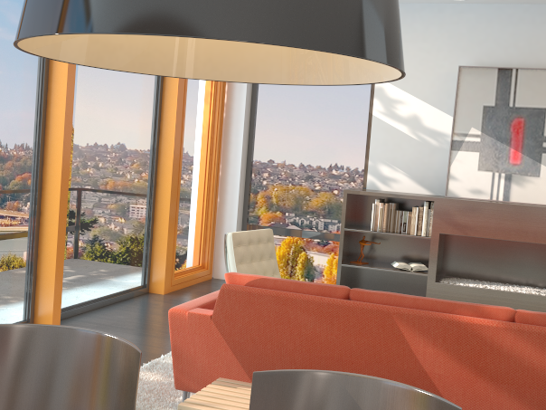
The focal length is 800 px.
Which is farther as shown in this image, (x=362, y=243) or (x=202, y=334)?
(x=362, y=243)

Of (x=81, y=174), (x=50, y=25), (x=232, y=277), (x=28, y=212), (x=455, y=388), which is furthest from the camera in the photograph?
(x=81, y=174)

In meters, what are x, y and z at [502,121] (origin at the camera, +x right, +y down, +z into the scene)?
(2.26, -0.82, 8.02)

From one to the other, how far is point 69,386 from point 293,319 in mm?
1907

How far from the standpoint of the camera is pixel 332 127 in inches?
349

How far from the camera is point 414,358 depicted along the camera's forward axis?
378cm

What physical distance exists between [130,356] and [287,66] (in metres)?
0.95

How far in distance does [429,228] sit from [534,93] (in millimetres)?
1681

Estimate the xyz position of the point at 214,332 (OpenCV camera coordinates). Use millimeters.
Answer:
(-298, 650, 4090)

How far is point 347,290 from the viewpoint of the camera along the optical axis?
3.92 m

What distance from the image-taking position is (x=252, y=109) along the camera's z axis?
29.9 ft

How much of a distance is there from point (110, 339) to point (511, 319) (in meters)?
2.18

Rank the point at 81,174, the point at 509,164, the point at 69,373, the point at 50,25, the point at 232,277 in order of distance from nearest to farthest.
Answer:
the point at 50,25, the point at 69,373, the point at 232,277, the point at 81,174, the point at 509,164

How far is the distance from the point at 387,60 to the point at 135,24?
330 millimetres

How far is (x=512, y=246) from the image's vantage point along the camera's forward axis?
25.0ft

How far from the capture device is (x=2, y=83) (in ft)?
18.0

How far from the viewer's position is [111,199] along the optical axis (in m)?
7.12

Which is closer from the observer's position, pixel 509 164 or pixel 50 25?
pixel 50 25

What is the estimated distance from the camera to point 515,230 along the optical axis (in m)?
7.60

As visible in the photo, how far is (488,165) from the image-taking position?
26.3 ft

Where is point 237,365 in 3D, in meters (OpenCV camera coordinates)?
(-0.18, 0.82, 4.10)

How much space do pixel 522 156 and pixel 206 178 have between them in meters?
3.33

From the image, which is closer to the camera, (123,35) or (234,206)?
(123,35)
